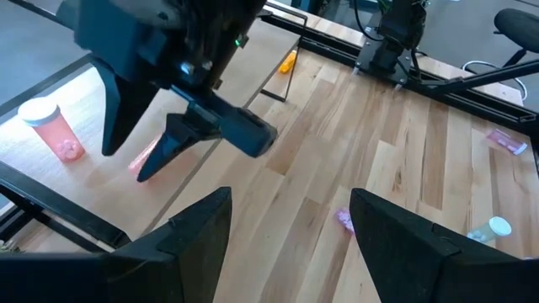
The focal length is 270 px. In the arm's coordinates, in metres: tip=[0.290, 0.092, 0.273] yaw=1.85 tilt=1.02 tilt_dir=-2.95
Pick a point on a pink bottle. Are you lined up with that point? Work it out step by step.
Pink bottle: at (40, 114)
Going straight down, the gripper lands: below the image
Error right in the image ≈ -0.191 m
Error up in the image ≈ 0.109 m
Image right, in the arm's axes = (cos(yaw), sin(yaw)) = (cos(1.85), sin(1.85)) = (-0.276, 0.961)
Image up, in the arm's axes = (-sin(yaw), cos(yaw)) = (-0.961, -0.276)
Move = error right × image right + error up × image up = -0.191 × (-0.276, 0.961) + 0.109 × (-0.961, -0.276) = (-0.052, -0.214) m
New position = tip + move = (0.290, 0.092) + (-0.052, -0.214) = (0.238, -0.122) m
Length of the move = √((-0.052)² + (-0.214)²) = 0.220 m
Lined up (within 0.02 m)? 0.220 ≥ 0.02, so no
